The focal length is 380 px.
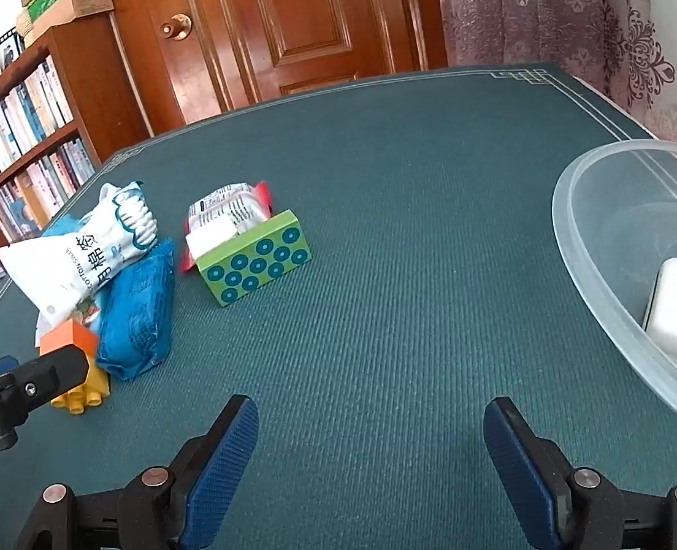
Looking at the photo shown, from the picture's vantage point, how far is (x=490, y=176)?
0.24 metres

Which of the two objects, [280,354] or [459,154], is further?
[459,154]

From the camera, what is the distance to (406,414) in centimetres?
13.6

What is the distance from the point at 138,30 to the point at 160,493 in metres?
1.09

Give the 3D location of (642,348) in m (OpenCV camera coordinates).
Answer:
(0.096, 0.022, 0.090)

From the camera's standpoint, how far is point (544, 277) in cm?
16.5

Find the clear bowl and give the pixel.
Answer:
(614, 179)

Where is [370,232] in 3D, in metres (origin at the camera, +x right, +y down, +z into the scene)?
(0.019, -0.026, 0.224)

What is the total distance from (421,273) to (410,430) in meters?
0.08

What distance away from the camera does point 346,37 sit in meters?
0.76

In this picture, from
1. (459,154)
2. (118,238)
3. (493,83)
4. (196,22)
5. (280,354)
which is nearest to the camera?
(280,354)

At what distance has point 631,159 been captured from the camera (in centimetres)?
17.8

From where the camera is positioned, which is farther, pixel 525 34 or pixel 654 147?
pixel 525 34

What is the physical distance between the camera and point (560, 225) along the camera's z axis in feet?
0.47

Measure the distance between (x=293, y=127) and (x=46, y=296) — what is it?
310 millimetres

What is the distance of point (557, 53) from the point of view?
1.355ft

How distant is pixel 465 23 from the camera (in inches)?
16.58

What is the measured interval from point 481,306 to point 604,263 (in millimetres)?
74
